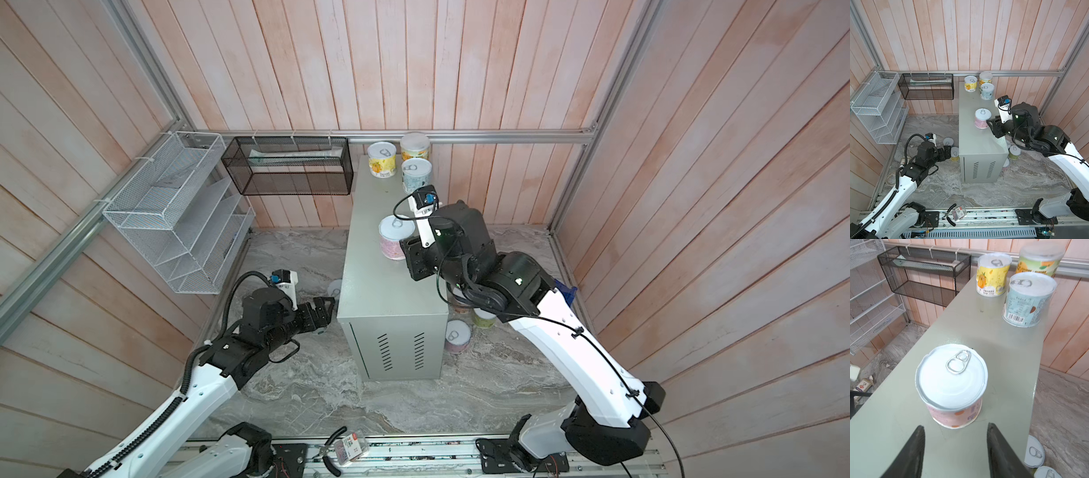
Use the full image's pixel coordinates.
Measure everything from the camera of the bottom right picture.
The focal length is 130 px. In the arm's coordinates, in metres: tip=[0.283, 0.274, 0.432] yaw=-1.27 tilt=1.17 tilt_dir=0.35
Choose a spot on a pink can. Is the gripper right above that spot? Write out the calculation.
Pink can: at (951, 384)
Spot straight below the gripper: (958, 448)
Offset right in the picture ≈ -0.002 m
Offset up in the picture ≈ 0.041 m
Picture right, in the arm's axes = (cos(yaw), sin(yaw)) = (cos(-1.27), sin(-1.27)) = (0.296, -0.955)
Picture up, in the arm's axes = (-sin(yaw), cos(yaw)) = (0.955, 0.296)
Move = offset right · picture right + offset up · picture up = -0.002 · (0.296, -0.955) + 0.041 · (0.955, 0.296) = (0.039, 0.014) m
Target = tip + move = (0.283, 0.274) + (0.039, 0.014) = (0.322, 0.288) m
Length of the move = √(0.039² + 0.014²) = 0.041 m
Lined up (within 0.02 m)? 0.041 ≥ 0.02, so no
